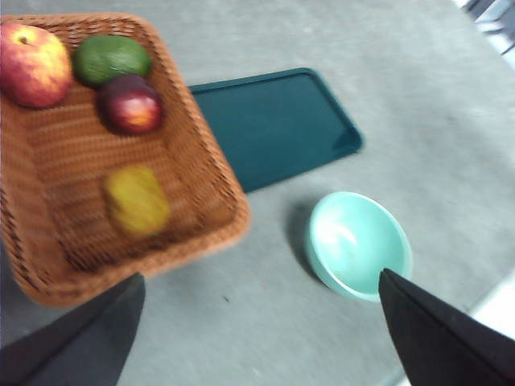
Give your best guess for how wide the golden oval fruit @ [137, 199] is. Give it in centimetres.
4.9 centimetres

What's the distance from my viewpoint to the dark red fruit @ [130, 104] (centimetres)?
36.6 centimetres

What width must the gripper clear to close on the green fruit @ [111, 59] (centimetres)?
4.9 centimetres

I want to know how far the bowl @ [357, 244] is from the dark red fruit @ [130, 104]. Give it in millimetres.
308 millimetres

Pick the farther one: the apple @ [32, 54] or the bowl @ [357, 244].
The bowl

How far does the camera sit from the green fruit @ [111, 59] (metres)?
0.386 metres

